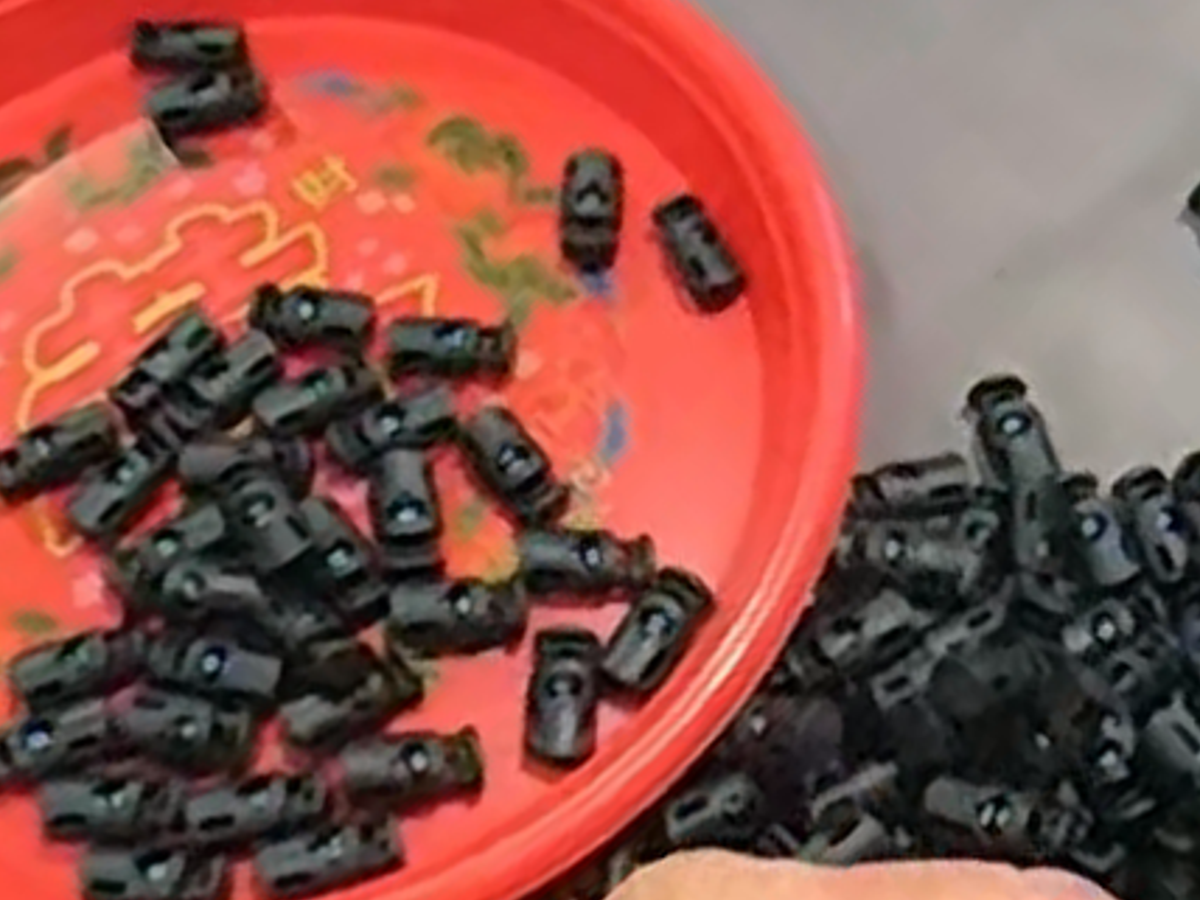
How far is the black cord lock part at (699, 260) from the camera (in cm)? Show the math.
Opposite edges: (667, 199), (729, 306)
Real span ≈ 2.8 cm
Apparent span = √((729 − 667)² + (306 − 199)²) = 124 px
Focal length ≈ 1960 px
Distance from the camera = focal length × real span / apparent span = 1960 × 2.8 / 124 = 44.3 cm
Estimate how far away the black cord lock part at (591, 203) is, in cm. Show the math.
Opposite edges: (591, 148), (591, 274)
Real span ≈ 2.9 cm
Apparent span = 274 − 148 = 126 px
Distance from the camera = focal length × real span / apparent span = 1960 × 2.9 / 126 = 45.1 cm
